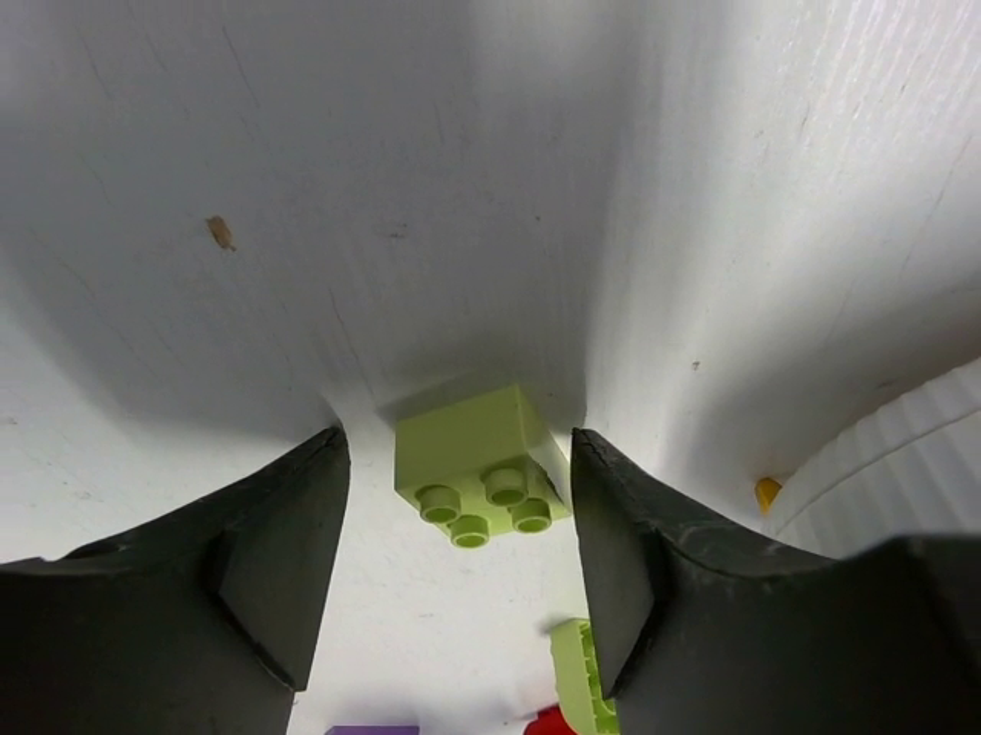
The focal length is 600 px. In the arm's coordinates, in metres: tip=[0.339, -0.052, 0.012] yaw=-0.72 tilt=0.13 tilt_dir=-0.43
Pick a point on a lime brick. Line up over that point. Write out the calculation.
Lime brick: pixel (479, 460)
Where the gripper would land: (457, 440)
Error right in the image ≈ 0.004 m
Error up in the image ≈ 0.015 m (as if seen from straight overhead; perspective puts the point's pixel below the landing spot)
Image right, in the arm's axes = (cos(yaw), sin(yaw)) = (cos(-0.72), sin(-0.72)) = (0.752, -0.659)
Image up, in the arm's axes = (-sin(yaw), cos(yaw)) = (0.659, 0.752)
Move = error right × image right + error up × image up = 0.004 × (0.752, -0.659) + 0.015 × (0.659, 0.752) = (0.013, 0.009) m
Goal = tip + move = (0.339, -0.052) + (0.013, 0.009) = (0.352, -0.043) m
Length of the move = √(0.013² + 0.009²) = 0.016 m
Lined up already (within 0.02 m)? 0.016 < 0.02, so yes
